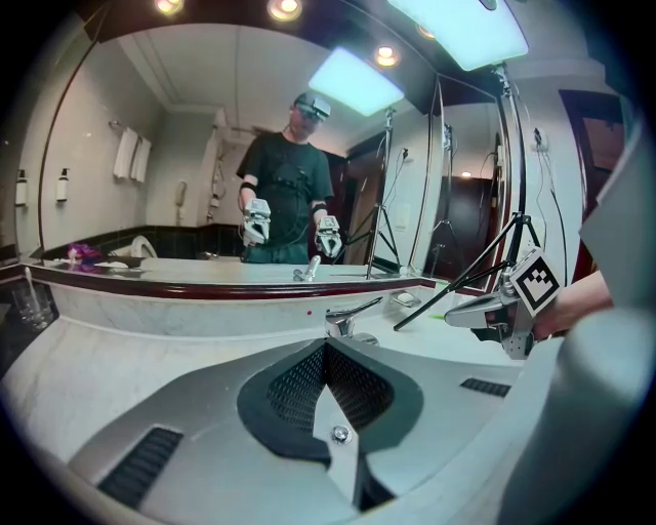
Prompt: Find the difference in distance from the camera, the spot at column 205, row 208 versus the spot at column 376, row 219.
(A) 1299 mm
(B) 725 mm
Response: (B) 725 mm

Prompt: depth check: the spot at column 414, row 328 vs the faucet at column 344, row 320, which is farther
(A) the faucet at column 344, row 320
(B) the spot at column 414, row 328
Response: (B) the spot at column 414, row 328

Prompt: What's the camera depth reading for the spot at column 417, row 129?
(A) 103 mm
(B) 850 mm
(C) 209 mm
(D) 421 mm
Response: (B) 850 mm

Prompt: So how far away from us is the spot at column 245, row 312 in this picture?
(A) 178 mm
(B) 107 mm
(C) 489 mm
(D) 295 mm
Response: (D) 295 mm

Prompt: Does the gap between the lens and the spot at column 217, row 182 exceed 2800 mm?
(A) Yes
(B) No
Response: (B) No

